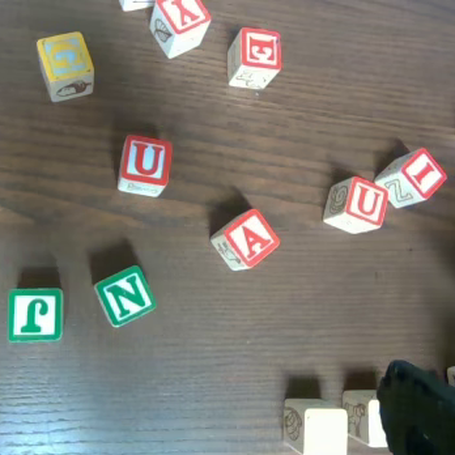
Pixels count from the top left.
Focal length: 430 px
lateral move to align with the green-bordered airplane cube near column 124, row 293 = Left 1.0 inches.
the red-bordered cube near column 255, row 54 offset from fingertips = Right 2.5 inches, up 2.2 inches, forward 10.1 inches.
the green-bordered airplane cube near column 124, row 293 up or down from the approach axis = Down.
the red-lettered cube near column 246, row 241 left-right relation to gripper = Right.
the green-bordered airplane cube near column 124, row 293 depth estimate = 10.2 inches.
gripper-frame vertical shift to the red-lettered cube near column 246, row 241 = Down 2.1 inches.
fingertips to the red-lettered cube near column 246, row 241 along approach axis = 7.0 inches.
